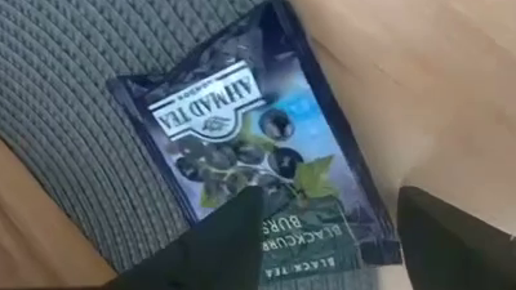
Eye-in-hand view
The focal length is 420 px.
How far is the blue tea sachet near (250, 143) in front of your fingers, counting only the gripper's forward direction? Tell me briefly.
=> The blue tea sachet near (250, 143) is 5 mm ahead.
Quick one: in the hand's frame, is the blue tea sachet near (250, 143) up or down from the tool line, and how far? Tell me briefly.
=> 15 mm up.
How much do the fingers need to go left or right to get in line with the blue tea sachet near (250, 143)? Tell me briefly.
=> 22 mm to the left or so.
